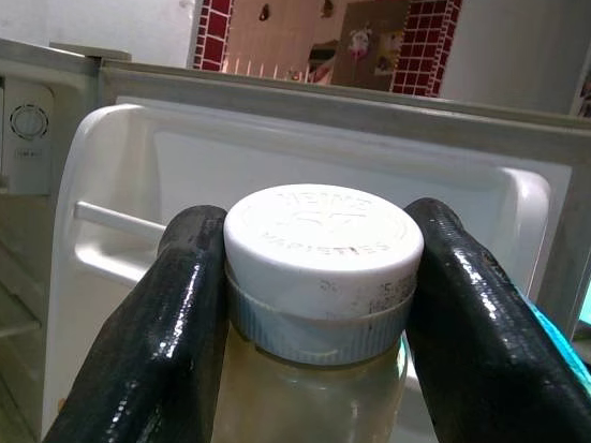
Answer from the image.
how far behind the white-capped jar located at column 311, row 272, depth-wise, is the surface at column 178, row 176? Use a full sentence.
The depth gap between the white-capped jar located at column 311, row 272 and the farther surface at column 178, row 176 is 303 mm.
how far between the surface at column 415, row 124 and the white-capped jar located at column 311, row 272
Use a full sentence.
A straight line from the surface at column 415, row 124 to the white-capped jar located at column 311, row 272 would be 244 mm long.
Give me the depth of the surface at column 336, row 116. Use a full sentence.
The distance from the camera to the surface at column 336, row 116 is 311 mm.
